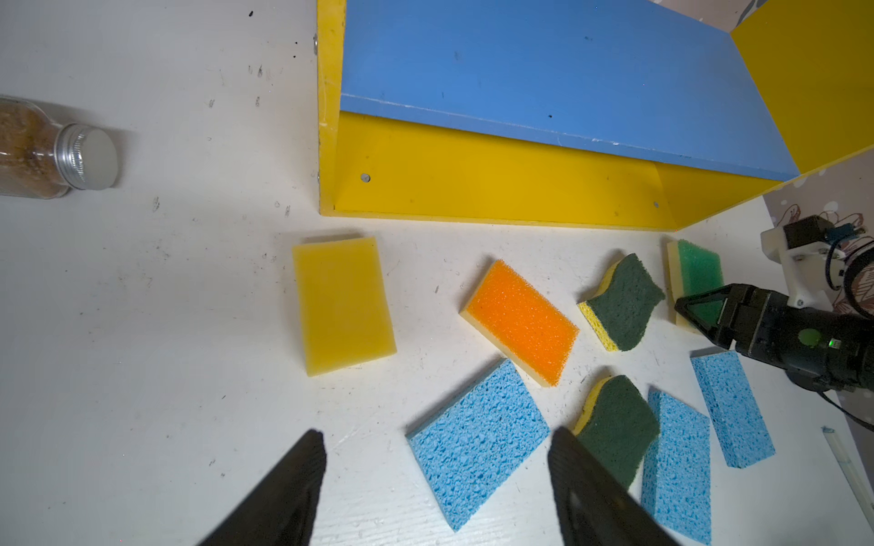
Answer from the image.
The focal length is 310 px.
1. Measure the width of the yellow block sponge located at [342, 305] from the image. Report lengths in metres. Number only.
0.068
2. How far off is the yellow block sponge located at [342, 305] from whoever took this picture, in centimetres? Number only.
25.0
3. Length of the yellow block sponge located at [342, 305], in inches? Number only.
3.8
